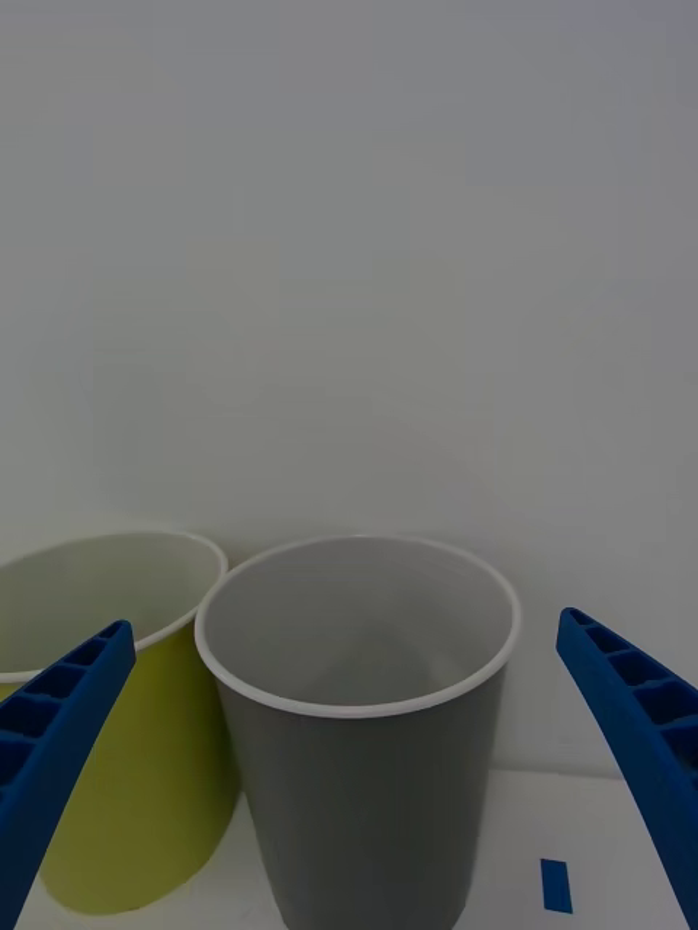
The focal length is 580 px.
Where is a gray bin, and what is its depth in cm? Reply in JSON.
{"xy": [362, 715], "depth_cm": 28.1}
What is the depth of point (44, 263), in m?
0.455
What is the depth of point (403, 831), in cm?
32.8
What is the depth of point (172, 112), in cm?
40.4
